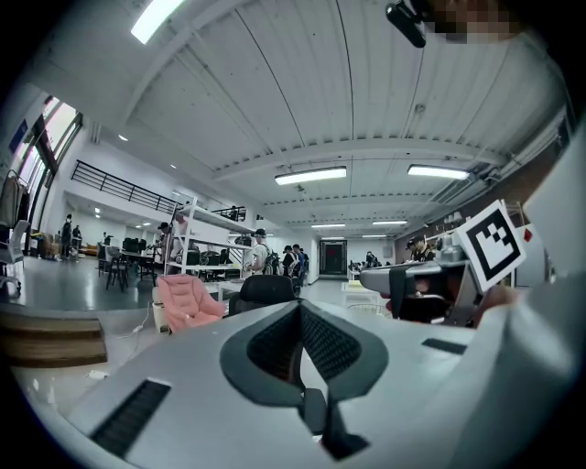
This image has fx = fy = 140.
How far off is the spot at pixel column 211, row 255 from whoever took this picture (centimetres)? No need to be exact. 214 centimetres
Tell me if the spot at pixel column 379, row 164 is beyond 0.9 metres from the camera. yes
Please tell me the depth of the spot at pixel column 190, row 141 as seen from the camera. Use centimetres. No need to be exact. 167 centimetres
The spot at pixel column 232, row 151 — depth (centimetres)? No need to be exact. 201 centimetres
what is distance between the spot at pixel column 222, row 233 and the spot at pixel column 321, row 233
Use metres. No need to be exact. 3.94 metres
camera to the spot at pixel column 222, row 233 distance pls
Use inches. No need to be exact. 206 inches
